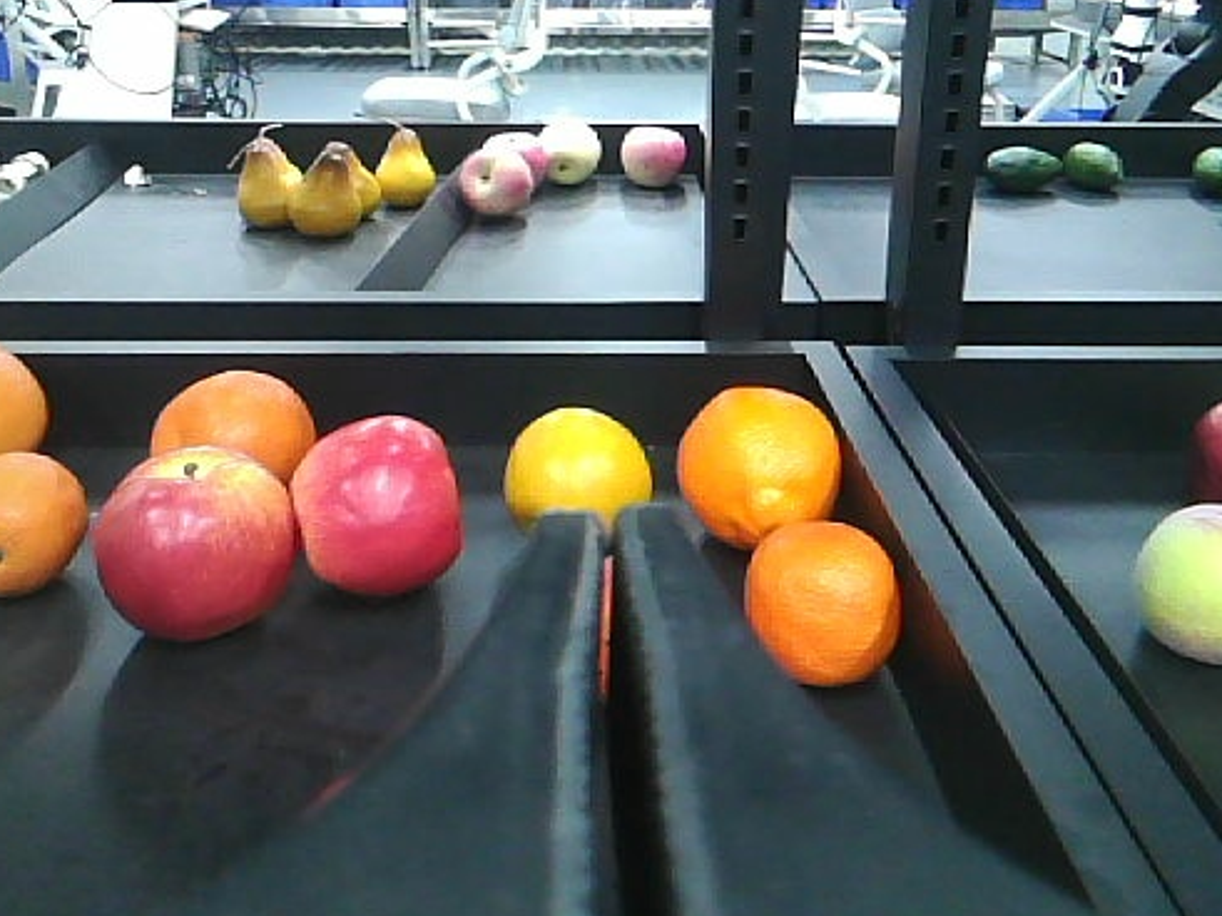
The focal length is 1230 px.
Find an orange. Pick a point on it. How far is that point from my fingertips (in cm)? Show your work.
Where the fingertips would meet: pixel (613, 597), depth: about 12.0 cm
Orange: pixel (822, 606), depth: about 55.7 cm
Forward = object depth - fingertip depth = 55.7 - 12.0 = 43.7 cm
Right of the fingertips: about 9.4 cm
Down from the fingertips: about 11.2 cm
Distance = sqrt(forward^2 + right^2 + down^2) = sqrt(43.7^2 + 9.4^2 + 11.2^2) = 46.1 cm
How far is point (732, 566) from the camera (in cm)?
68.7
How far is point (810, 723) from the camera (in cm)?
8.1
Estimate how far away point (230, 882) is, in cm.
6.1
